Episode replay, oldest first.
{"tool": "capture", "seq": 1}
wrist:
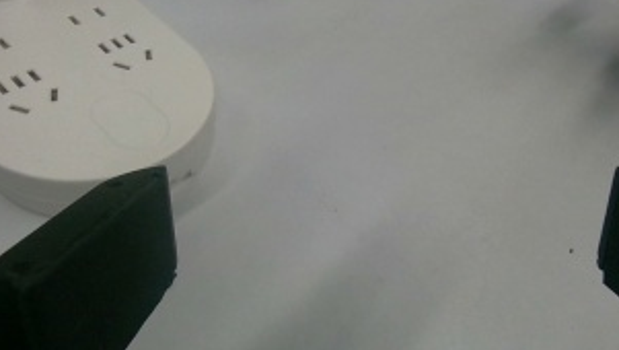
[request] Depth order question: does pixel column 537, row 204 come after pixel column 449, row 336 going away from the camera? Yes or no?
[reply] yes
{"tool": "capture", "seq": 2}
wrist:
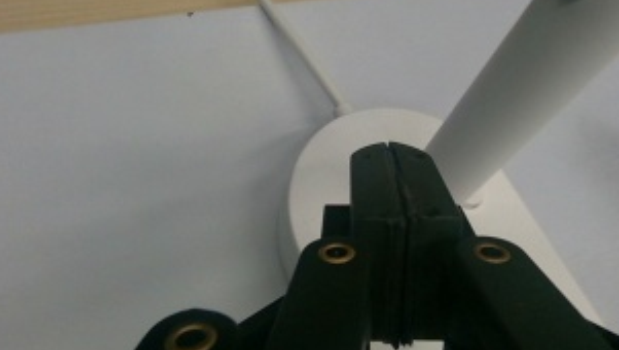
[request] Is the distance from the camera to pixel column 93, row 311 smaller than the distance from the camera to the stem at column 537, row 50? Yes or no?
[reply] no
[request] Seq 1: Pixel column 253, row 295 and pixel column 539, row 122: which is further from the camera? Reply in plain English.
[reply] In terms of distance to the camera, between pixel column 253, row 295 and pixel column 539, row 122 the larger belongs to pixel column 539, row 122.
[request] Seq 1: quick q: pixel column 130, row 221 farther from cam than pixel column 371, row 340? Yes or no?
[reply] no
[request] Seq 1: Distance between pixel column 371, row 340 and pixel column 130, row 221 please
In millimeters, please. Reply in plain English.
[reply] Between pixel column 371, row 340 and pixel column 130, row 221, the distance is 141 mm.
